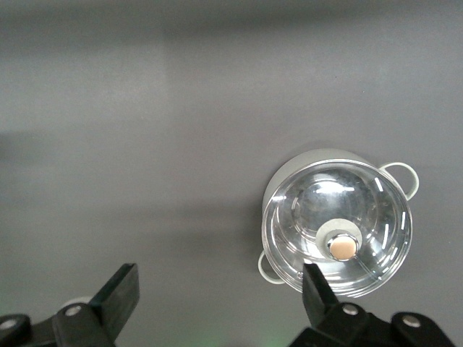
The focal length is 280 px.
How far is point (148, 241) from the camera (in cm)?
66.0
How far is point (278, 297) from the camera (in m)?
0.646
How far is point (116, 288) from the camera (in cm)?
12.6
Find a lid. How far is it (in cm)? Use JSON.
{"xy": [309, 220], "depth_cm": 56.2}
